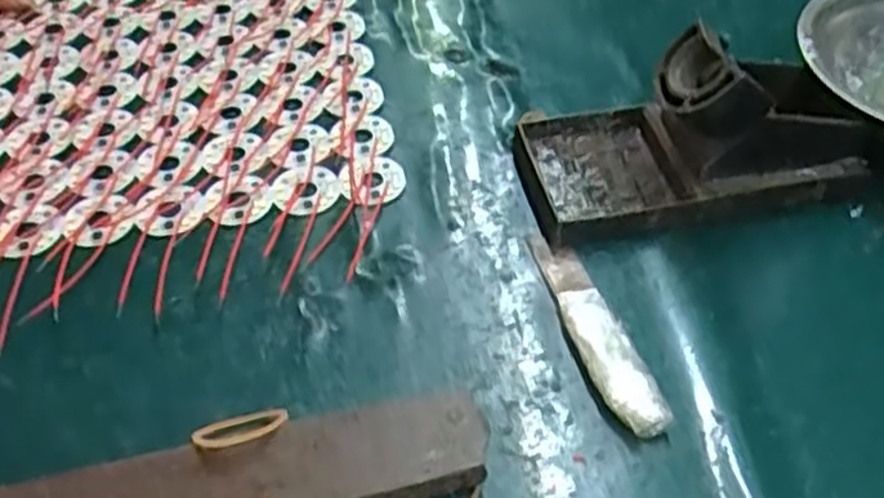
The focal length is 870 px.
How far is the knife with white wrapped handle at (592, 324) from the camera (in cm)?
35.0
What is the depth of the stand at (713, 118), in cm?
39.5
